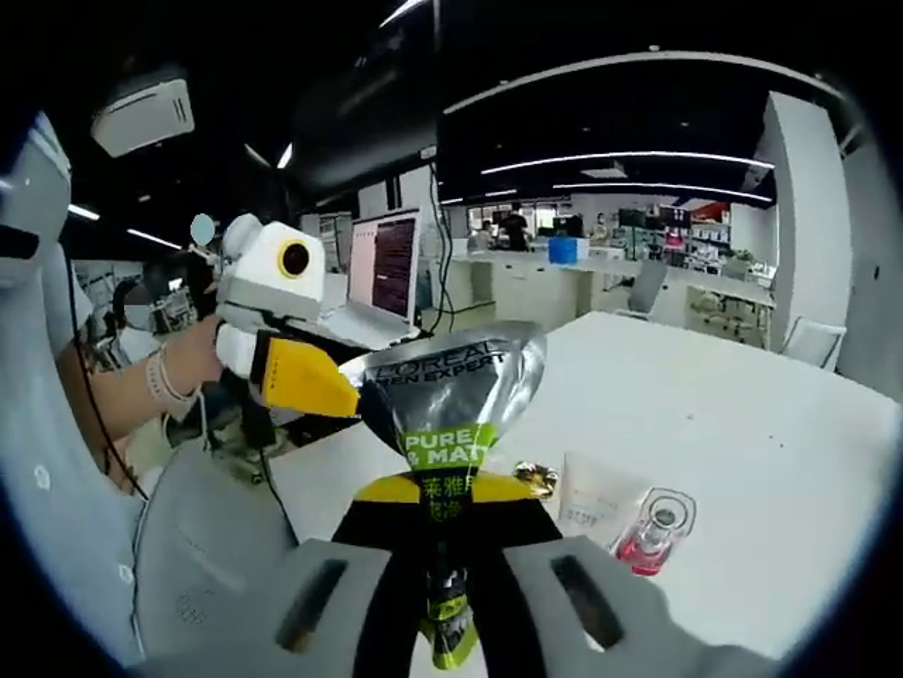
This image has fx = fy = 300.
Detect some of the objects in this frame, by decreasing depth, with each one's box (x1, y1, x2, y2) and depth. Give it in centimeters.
- white ceiling air conditioner: [581, 161, 628, 179], 414.8 cm
- blue box: [549, 236, 577, 264], 254.8 cm
- office chair: [614, 260, 667, 321], 167.4 cm
- laptop: [320, 209, 422, 350], 65.3 cm
- gold wrapped candy: [514, 460, 560, 500], 35.0 cm
- pink glass perfume bottle: [615, 509, 677, 576], 11.8 cm

